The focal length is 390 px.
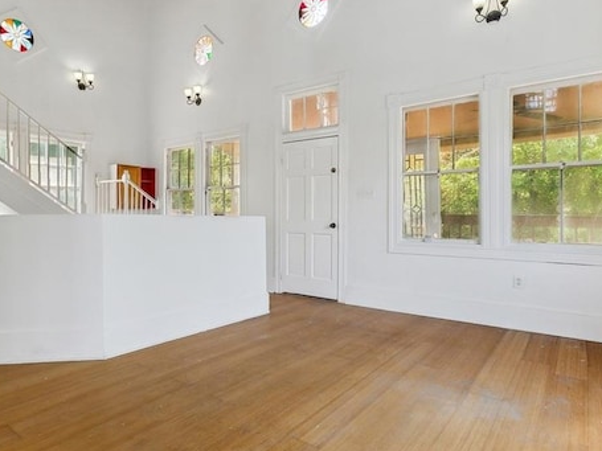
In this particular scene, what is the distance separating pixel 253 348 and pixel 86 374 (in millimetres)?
1260

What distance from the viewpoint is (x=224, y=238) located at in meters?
3.90

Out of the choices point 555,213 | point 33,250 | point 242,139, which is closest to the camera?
point 33,250

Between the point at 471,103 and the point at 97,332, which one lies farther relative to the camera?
the point at 471,103

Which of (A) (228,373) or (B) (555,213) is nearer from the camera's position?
(A) (228,373)

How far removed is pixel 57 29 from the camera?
581 cm

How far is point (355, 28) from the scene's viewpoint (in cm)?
478

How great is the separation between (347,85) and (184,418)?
411cm

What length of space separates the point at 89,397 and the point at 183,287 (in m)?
1.32

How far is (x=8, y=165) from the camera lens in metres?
4.19

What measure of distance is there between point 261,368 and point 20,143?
5.20m

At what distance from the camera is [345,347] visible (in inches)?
132

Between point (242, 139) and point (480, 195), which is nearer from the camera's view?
point (480, 195)

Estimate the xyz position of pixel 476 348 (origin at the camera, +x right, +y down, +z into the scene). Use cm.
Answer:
(143, 101, 344)

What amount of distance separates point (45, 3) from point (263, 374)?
6.63 m

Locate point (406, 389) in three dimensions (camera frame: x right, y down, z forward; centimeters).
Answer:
(65, 103, 260)

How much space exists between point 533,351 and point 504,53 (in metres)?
2.77

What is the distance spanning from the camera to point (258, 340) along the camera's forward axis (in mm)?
3450

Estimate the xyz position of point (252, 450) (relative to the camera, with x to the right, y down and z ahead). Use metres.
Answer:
(-0.24, 1.05, 1.86)

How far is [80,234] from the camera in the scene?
9.20ft

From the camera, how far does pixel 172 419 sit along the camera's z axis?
2.08 meters

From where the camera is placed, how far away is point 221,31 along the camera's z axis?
6020mm

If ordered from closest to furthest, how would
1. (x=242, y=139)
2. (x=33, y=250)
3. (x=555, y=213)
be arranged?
(x=33, y=250), (x=555, y=213), (x=242, y=139)
